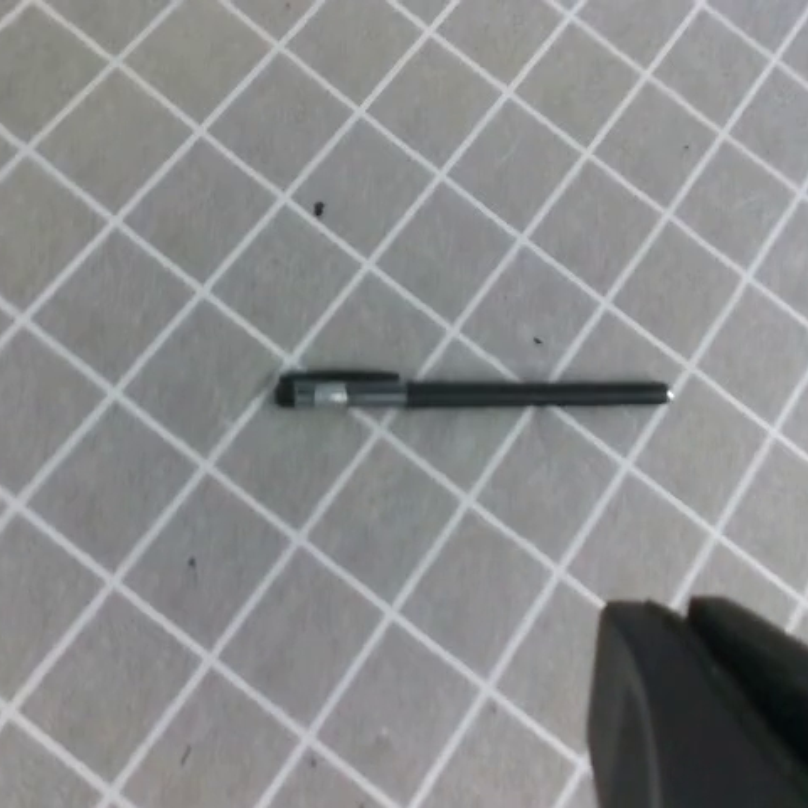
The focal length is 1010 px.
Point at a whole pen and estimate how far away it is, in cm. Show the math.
Location: (473, 396)
Edges: (275, 388), (669, 388)
Size in the image = 669 − 275 = 394 px
True size ≈ 14.6 cm
Distance = focal length × true size ÷ size in the image = 1010 × 14.6 ÷ 394 = 37.4 cm
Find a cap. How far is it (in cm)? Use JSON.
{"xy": [335, 393], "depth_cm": 34.6}
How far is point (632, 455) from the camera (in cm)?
36.3
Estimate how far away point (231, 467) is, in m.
0.333
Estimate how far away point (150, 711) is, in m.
0.304
